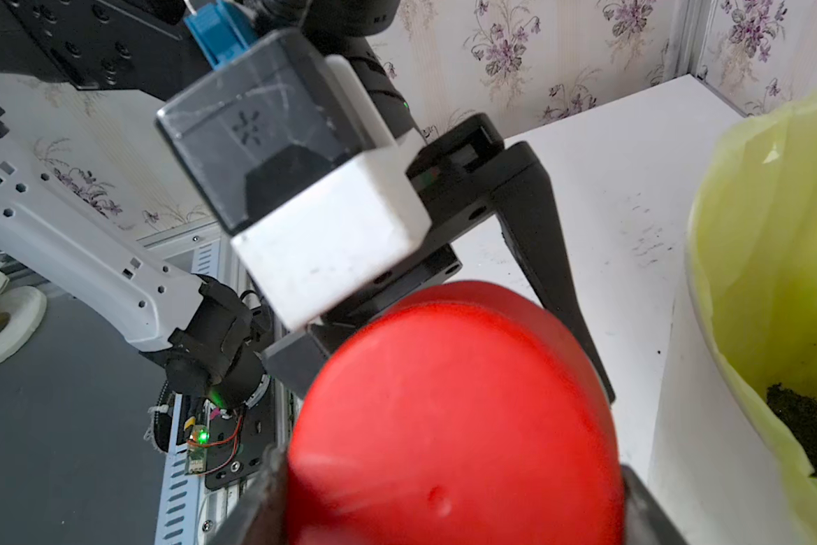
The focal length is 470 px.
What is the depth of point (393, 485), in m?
0.082
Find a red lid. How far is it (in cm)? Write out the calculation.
Location: (459, 491)
Edges: (288, 463), (618, 463)
Span in the image = 618 - 288 = 330 px
Physical span: about 5.9 cm
Distance from the camera = focal length * physical span / span in the image = 470 * 5.9 / 330 = 8.4 cm
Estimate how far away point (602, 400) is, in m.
0.092
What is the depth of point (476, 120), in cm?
17.5
